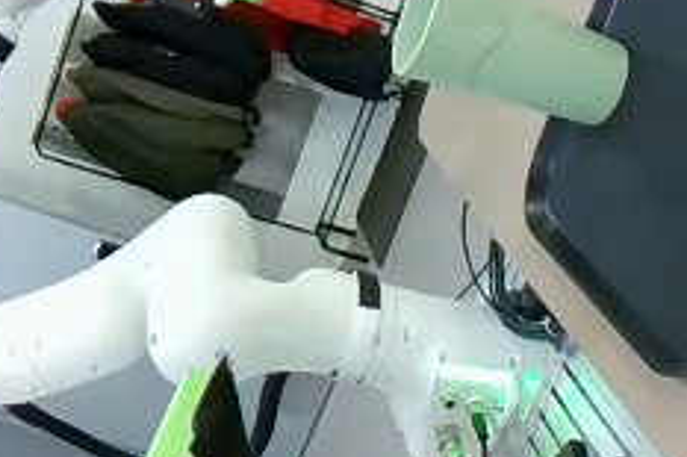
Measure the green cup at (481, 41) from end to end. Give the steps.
Physical size ≈ 16.9 cm
Edges: (405, 13), (620, 94)
Size in the image = √((620 − 405)² + (94 − 13)²) = 230 px
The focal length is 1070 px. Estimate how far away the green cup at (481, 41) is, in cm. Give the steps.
Distance = focal length × physical size ÷ size in the image = 1070 × 16.9 ÷ 230 = 78.6 cm
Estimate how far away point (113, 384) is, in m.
4.072
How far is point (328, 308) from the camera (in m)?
1.040
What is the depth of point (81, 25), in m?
4.094
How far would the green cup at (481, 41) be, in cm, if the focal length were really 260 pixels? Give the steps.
Distance = focal length × physical size ÷ size in the image = 260 × 16.9 ÷ 230 = 19.1 cm
